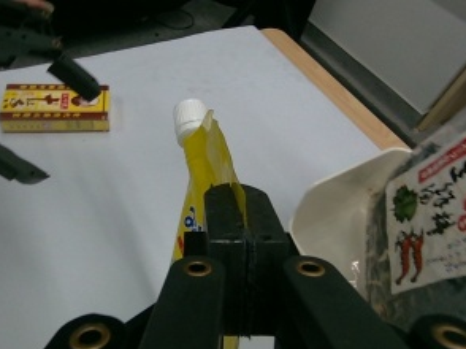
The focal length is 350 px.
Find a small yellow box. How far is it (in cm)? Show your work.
Location: (54, 108)
Opposite edges: (0, 108), (108, 108)
Size in pixels = 108 − 0 = 108 px
Real size ≈ 12.0 cm
Distance from the camera = focal length × real size / size in pixels = 350 × 12.0 / 108 = 38.9 cm
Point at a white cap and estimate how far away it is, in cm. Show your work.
Location: (187, 119)
Opposite edges: (174, 129), (200, 101)
Size in pixels = √((200 − 174)² + (129 − 101)²) = 38 px
Real size ≈ 2.1 cm
Distance from the camera = focal length × real size / size in pixels = 350 × 2.1 / 38 = 19.3 cm
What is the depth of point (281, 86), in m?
0.504
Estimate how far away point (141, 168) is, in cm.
39.1
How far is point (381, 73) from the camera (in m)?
1.452
